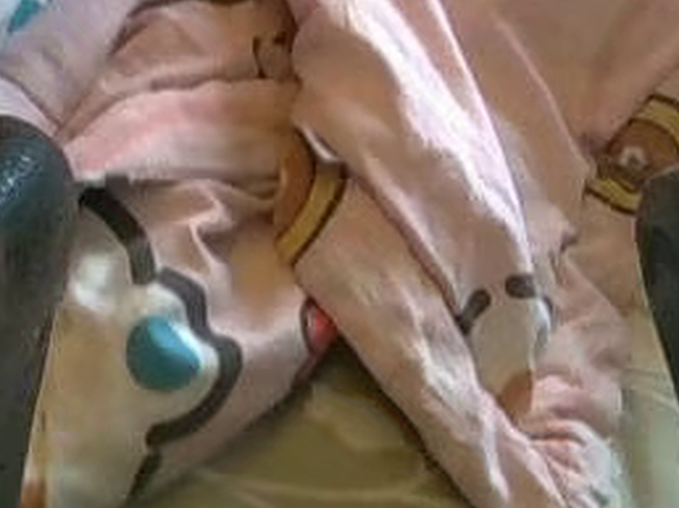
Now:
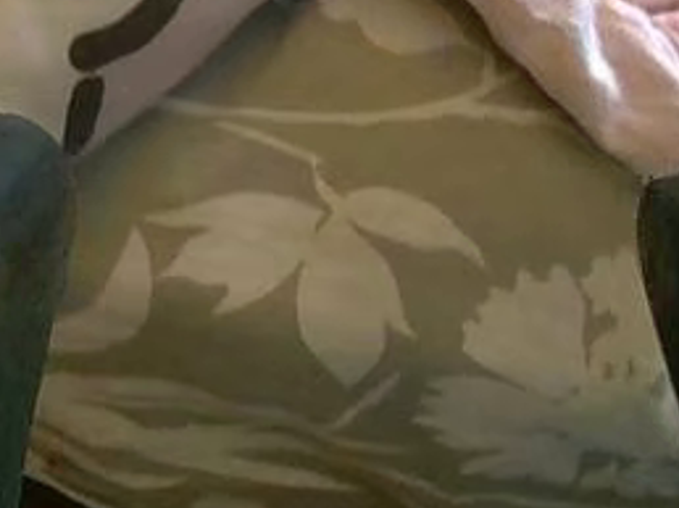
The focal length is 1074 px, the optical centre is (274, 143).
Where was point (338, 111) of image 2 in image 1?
[313, 489]
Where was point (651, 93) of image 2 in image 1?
[530, 499]
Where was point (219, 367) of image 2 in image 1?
out of view
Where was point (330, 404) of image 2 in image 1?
out of view
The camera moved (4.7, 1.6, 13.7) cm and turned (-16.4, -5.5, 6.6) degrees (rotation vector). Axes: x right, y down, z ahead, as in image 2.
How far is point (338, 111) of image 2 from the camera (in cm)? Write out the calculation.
Same point in image 1: (313, 489)
Lens distortion: small
Without the rotation = (313, 489) rotated by (16.4, 5.5, -6.6) degrees = (434, 160)
Disparity in x = 434 - 338 = 96 px
Pixels from centre = 434 - 274 = 160 px
Depth = (focal length * move right - pixels from centre * move ahead) / disparity = (1074 * 4.7 - 160 * 13.7) / 96 = (5047.8 - 2192) / 96 = 2855.8 / 96 = 29.7 cm
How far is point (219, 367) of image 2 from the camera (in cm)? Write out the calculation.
Same point in image 1: out of view, so can't triangulate
Depth by eye ~ 32.2 cm
